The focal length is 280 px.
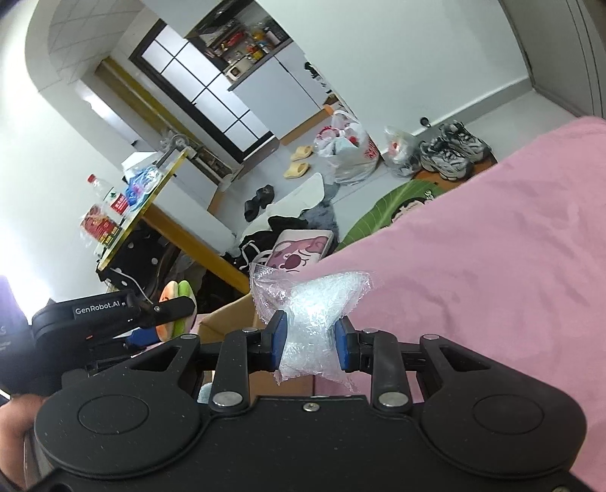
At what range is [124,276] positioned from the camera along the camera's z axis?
117.5 centimetres

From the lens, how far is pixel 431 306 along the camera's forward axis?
0.900 ft

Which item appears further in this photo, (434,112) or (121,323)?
(434,112)

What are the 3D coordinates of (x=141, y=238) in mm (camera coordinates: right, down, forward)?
(-883, -64, 1277)

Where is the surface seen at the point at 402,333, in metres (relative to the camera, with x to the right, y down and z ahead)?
(0.097, 0.088, 0.280)

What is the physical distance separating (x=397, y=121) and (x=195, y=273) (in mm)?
1383

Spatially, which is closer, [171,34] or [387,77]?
[387,77]

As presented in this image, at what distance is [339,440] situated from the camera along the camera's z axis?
0.147 ft

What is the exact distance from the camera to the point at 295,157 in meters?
2.01

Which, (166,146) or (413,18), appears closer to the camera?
(413,18)

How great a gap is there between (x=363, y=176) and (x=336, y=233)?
334 millimetres

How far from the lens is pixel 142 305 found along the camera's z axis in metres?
0.17

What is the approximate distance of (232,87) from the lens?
6.729 feet

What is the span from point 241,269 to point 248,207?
0.71 meters

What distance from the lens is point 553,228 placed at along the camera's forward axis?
207 mm

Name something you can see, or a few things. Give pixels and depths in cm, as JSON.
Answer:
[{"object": "plastic bag", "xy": [311, 303], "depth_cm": 13.9}]

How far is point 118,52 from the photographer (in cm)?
196.3

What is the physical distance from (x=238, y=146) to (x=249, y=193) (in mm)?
1004
